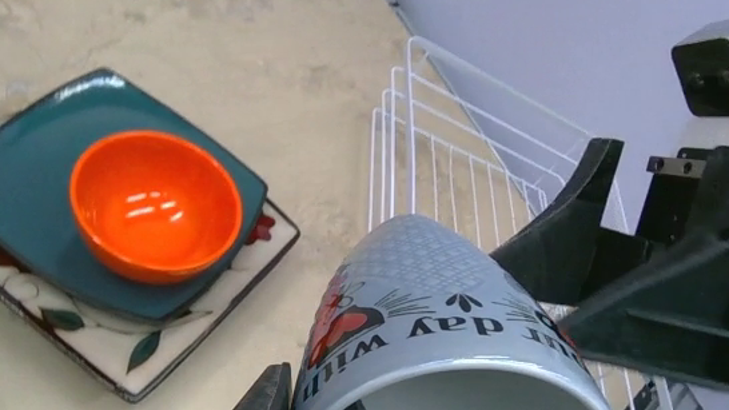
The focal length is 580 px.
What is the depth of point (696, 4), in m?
0.636
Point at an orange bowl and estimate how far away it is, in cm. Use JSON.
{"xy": [152, 191], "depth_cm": 41.2}
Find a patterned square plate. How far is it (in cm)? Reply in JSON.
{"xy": [132, 351], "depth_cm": 39.3}
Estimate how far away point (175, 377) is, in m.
0.443
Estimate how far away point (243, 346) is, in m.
0.484
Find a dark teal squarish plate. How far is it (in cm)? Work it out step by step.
Pixel: (7, 184)
Edge pixels: (11, 118), (216, 277)
Size in the image = √((216 - 11)² + (277 - 118)²) = 259 px
Actual size ≈ 18.6 cm
Depth = focal length · actual size / size in the image = 580 · 18.6 / 259 = 41.7 cm
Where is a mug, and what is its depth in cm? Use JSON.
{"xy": [435, 342], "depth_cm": 10.8}
